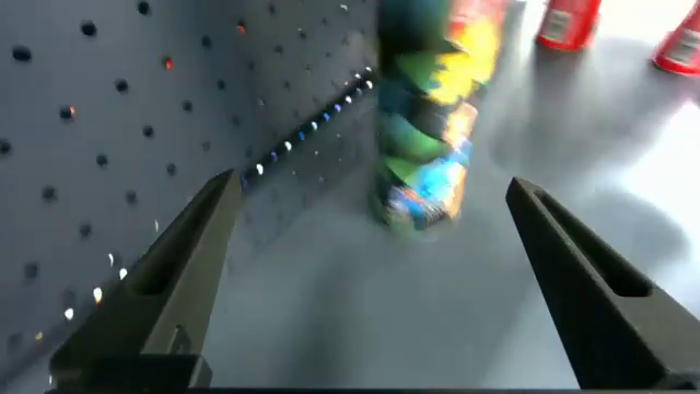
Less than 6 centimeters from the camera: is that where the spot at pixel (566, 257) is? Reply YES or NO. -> NO
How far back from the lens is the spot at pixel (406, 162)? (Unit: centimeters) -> 21.6 centimeters
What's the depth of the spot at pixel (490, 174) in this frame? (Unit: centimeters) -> 30.9 centimeters
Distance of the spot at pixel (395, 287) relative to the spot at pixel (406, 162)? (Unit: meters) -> 0.083 meters
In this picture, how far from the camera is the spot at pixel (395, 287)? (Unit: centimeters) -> 23.9 centimeters
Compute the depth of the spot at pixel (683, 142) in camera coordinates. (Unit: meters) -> 0.319 meters
